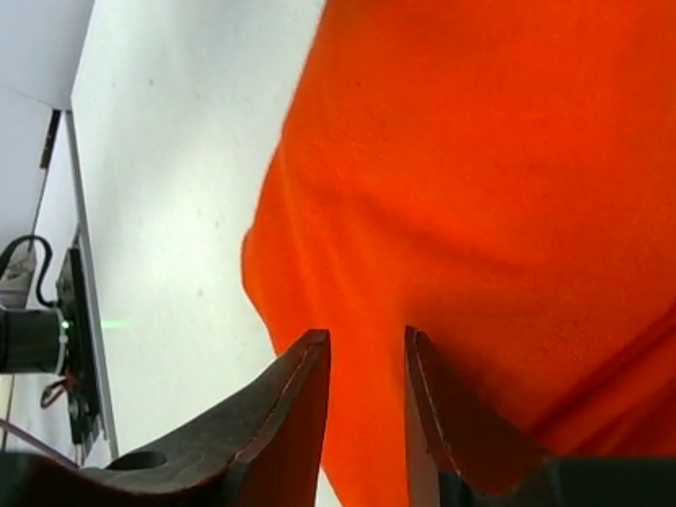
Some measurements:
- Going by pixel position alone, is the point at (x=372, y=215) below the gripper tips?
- No.
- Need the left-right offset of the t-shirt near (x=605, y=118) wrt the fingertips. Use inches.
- The left-right offset of the t-shirt near (x=605, y=118) with respect to the end effector is 1.8 inches right.
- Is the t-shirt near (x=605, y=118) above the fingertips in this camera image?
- Yes.
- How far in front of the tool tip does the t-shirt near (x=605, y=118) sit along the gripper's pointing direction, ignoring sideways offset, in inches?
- The approach-axis offset between the TCP and the t-shirt near (x=605, y=118) is 0.6 inches.
